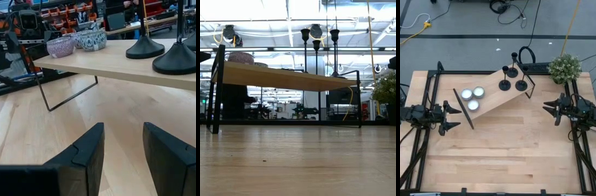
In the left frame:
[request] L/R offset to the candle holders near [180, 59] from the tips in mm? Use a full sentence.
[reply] The left/right displacement of the candle holders near [180, 59] relative to the tool tip is 81mm right.
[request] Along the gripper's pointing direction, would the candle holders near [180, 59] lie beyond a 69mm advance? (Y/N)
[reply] Y
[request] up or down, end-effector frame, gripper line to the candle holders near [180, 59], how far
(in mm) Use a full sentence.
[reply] Measured in the wrist cam image, the candle holders near [180, 59]'s vertical distance from the end effector's aim line is 26mm up.
